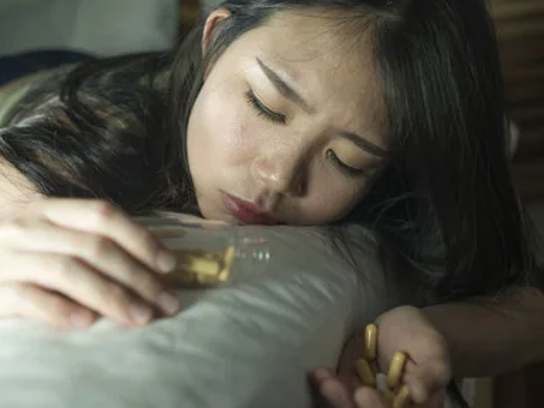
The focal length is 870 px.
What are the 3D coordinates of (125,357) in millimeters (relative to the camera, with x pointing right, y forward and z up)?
(-85, 509, -89)

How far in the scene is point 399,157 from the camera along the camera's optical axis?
869 mm

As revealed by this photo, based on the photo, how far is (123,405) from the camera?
1.54 feet

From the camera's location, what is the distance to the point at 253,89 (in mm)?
833

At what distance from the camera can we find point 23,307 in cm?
56

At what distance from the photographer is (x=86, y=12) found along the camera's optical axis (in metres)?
1.69

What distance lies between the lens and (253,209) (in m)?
0.84

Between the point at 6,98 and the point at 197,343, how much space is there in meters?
0.84

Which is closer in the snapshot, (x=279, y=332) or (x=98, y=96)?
(x=279, y=332)

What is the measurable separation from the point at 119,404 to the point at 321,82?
42 centimetres

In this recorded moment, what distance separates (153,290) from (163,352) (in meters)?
0.05

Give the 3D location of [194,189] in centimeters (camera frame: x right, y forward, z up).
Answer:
(-8, 92, 1)

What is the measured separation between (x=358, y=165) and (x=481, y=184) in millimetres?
150

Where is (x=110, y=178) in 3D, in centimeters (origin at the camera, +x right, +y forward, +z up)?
(-16, 89, 3)

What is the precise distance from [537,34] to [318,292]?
1290mm

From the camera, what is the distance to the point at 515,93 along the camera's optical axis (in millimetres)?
1817

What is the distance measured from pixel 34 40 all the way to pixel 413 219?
1.05 meters

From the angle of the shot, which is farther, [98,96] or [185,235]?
[98,96]

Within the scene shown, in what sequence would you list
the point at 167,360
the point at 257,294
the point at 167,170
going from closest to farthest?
the point at 167,360, the point at 257,294, the point at 167,170

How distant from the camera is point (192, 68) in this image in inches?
38.9

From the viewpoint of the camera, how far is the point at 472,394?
3.70 feet

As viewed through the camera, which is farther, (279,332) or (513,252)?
(513,252)

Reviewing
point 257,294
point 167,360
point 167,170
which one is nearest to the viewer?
point 167,360
